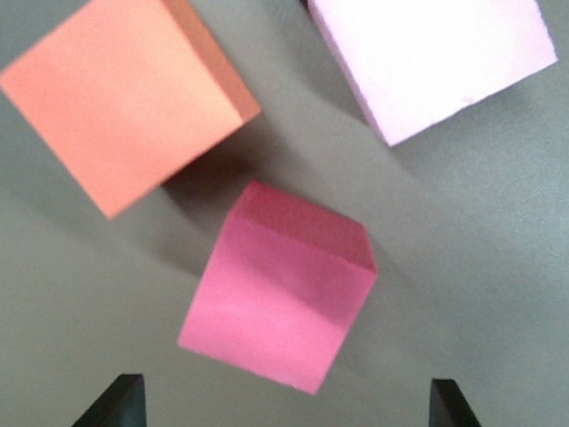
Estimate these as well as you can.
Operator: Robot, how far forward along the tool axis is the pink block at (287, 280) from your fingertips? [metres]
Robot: 0.020m
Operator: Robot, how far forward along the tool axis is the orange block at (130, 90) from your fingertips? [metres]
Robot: 0.007m
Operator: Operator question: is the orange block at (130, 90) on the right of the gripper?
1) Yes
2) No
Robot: 2
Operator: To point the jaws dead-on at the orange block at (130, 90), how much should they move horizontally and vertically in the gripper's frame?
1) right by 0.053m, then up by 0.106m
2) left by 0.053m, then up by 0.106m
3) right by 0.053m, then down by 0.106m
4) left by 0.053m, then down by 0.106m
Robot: 2
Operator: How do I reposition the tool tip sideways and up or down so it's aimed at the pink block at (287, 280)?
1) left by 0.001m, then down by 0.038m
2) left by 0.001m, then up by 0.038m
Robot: 2
